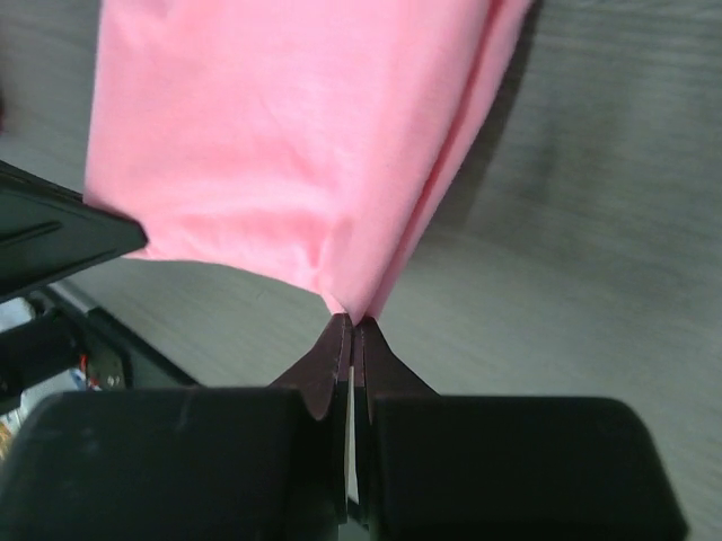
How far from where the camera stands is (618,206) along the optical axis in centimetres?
14.0

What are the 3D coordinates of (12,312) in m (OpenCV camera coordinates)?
(-0.444, 0.054, 0.555)

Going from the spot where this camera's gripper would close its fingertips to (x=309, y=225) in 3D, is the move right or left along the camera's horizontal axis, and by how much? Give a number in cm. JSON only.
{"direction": "left", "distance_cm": 2.0}

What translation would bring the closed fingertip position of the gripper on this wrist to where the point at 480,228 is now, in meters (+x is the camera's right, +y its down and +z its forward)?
(0.048, -0.034, 0.020)

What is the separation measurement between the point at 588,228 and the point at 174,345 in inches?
12.42

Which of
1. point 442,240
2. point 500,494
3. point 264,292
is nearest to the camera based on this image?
point 500,494

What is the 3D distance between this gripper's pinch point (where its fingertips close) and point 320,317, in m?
0.09

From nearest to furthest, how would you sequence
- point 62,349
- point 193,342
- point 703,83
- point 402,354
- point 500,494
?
point 500,494, point 703,83, point 402,354, point 193,342, point 62,349

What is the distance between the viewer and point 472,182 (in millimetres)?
165

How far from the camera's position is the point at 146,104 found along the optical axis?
0.711 ft

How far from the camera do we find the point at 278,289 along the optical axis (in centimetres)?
25.2

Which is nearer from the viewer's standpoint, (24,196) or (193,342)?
(24,196)

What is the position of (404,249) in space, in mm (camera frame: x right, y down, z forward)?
(15, -7, 163)

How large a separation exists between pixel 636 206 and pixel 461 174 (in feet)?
0.19

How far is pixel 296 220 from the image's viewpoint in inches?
7.75

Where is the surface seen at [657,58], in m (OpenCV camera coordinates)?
(0.082, -0.059, 0.121)

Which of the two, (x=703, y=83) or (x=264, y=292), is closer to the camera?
(x=703, y=83)

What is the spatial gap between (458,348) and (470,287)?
1.23 inches

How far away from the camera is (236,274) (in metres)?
0.27

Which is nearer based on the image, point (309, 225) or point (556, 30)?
point (556, 30)

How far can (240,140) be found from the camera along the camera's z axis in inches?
8.00

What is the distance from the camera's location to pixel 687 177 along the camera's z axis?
12.7cm

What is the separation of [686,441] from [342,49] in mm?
190

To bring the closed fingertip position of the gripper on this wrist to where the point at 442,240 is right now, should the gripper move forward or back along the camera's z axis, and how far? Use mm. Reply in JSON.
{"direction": "forward", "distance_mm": 31}

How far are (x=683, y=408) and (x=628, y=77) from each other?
0.11 m

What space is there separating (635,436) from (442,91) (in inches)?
5.34

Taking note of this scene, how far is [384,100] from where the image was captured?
163mm
